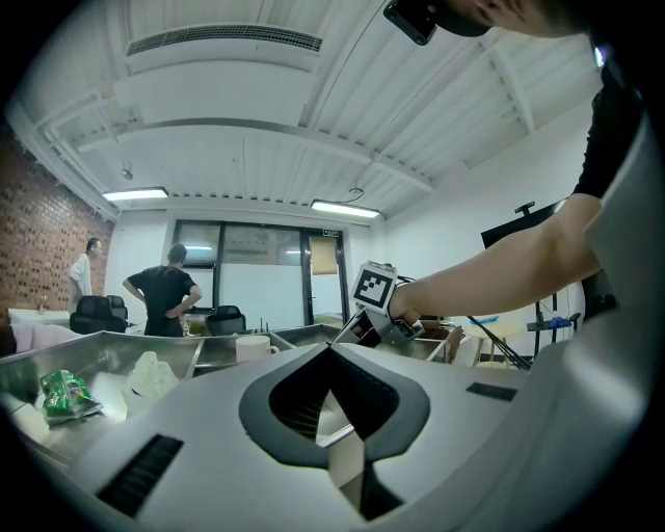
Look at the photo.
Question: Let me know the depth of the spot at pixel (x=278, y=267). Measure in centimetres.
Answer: Roughly 294.8 cm.

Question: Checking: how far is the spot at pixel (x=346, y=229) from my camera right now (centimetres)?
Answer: Roughly 350.9 cm.

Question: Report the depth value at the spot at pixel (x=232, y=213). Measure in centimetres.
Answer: Roughly 251.2 cm.

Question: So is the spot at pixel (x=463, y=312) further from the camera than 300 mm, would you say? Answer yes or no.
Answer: No.

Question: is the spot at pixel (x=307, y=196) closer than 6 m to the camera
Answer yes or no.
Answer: Yes.

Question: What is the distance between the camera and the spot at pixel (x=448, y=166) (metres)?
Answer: Roughly 2.029 m.

